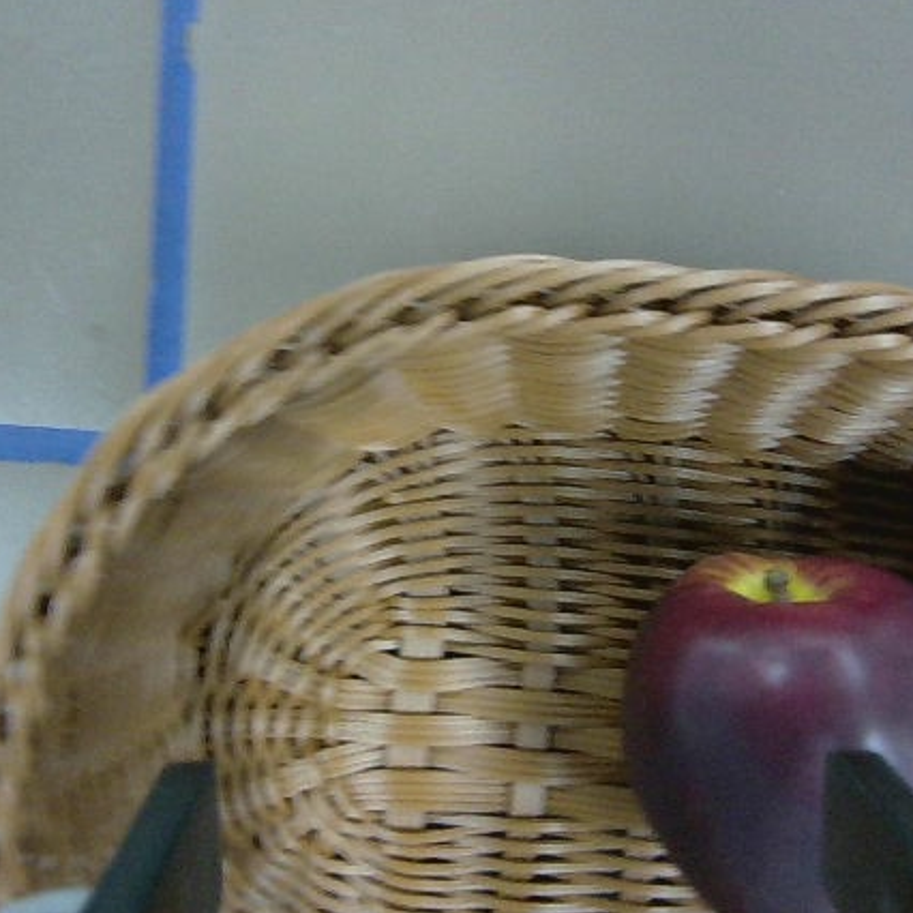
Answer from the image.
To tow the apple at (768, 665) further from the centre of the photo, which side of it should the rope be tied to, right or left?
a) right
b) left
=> a) right
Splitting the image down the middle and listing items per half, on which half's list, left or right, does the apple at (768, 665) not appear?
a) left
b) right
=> a) left
